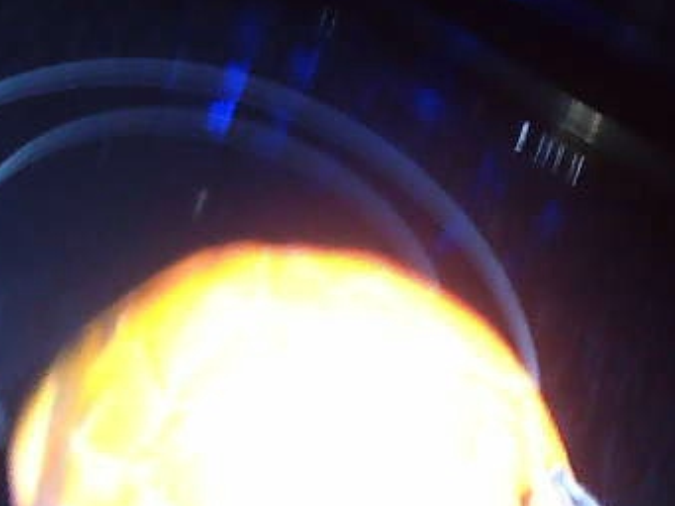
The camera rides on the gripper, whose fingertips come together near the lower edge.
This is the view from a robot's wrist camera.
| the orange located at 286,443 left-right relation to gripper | right |
